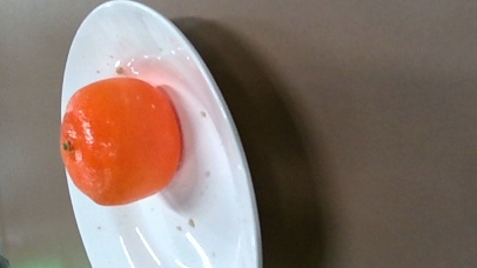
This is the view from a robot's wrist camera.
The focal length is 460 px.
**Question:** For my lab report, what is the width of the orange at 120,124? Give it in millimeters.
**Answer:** About 68 millimetres

